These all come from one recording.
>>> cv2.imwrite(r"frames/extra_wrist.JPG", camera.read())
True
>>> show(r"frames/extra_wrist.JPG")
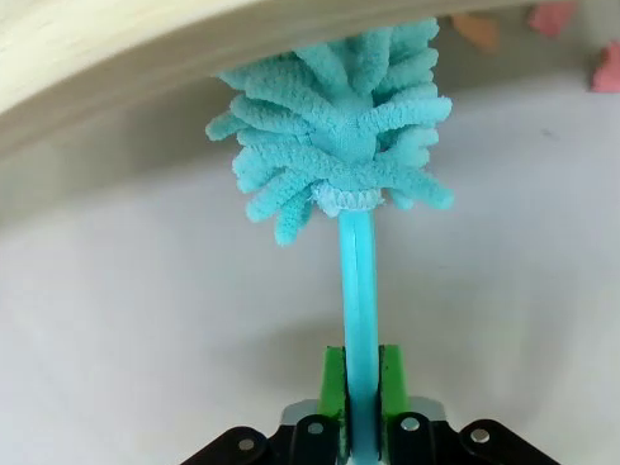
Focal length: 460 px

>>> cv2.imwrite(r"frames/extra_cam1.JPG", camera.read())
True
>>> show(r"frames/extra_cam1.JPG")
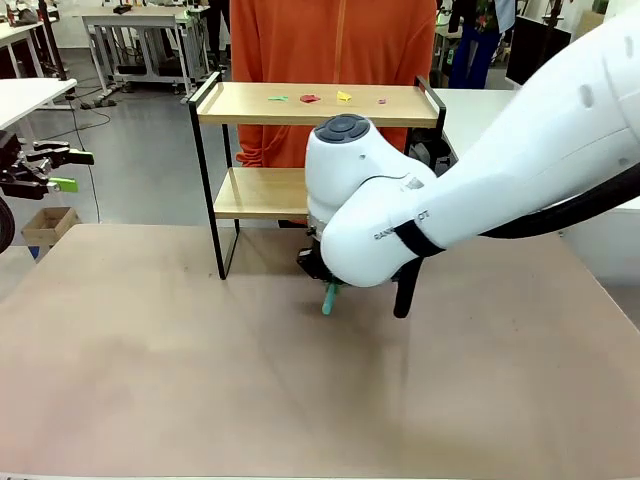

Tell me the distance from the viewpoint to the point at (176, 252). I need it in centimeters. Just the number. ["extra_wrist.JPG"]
21.4
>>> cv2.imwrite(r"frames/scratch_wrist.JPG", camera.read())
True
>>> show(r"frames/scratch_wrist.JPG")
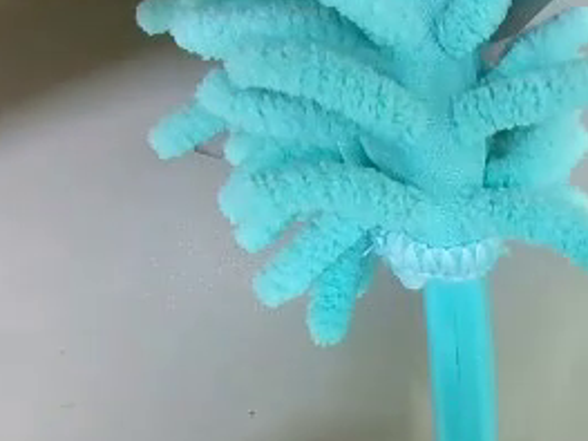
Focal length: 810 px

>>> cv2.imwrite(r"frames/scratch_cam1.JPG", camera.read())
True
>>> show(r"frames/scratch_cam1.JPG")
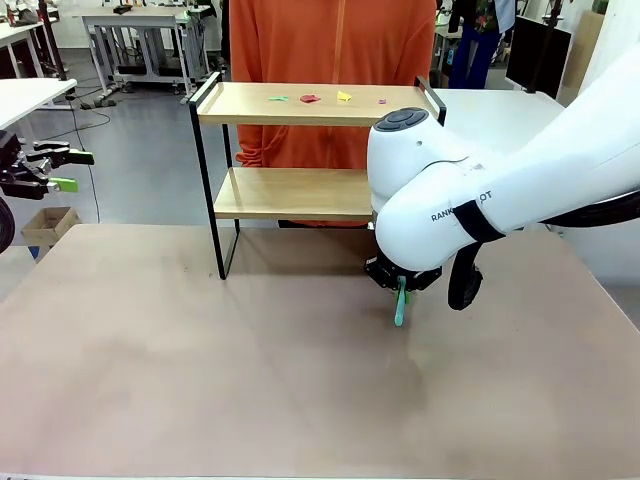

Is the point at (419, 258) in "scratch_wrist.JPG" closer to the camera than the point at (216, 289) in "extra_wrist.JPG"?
Yes.
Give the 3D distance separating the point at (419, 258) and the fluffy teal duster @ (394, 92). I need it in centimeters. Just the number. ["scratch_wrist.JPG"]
2.5
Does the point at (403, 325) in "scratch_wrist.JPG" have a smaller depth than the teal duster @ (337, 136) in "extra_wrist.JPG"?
No.
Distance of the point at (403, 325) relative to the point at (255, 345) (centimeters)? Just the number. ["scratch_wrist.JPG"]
3.6
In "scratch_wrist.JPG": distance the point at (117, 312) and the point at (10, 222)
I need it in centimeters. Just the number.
3.6
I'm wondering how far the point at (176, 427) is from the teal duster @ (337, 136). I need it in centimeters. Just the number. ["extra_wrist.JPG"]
18.8
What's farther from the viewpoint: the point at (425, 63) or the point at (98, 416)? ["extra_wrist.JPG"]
point at (98, 416)
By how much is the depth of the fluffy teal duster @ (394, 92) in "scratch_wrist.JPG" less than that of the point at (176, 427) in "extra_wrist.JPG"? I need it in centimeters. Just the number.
11.4
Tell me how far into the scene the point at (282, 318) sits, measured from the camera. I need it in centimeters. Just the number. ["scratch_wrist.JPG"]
19.5
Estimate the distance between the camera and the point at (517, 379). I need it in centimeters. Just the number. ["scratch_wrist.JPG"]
19.2
